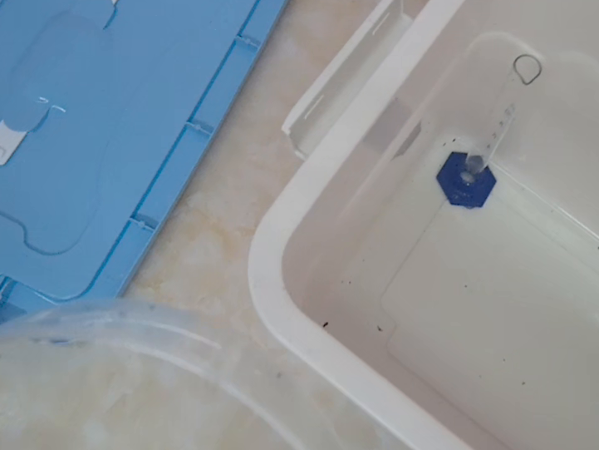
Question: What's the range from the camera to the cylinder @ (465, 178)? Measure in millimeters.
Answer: around 402 mm

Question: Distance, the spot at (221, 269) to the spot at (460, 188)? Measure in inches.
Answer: around 7 in

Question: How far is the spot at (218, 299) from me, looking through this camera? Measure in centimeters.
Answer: around 38 cm

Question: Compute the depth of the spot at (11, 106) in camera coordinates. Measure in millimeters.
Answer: around 412 mm

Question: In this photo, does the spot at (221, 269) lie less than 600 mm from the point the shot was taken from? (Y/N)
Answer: Y

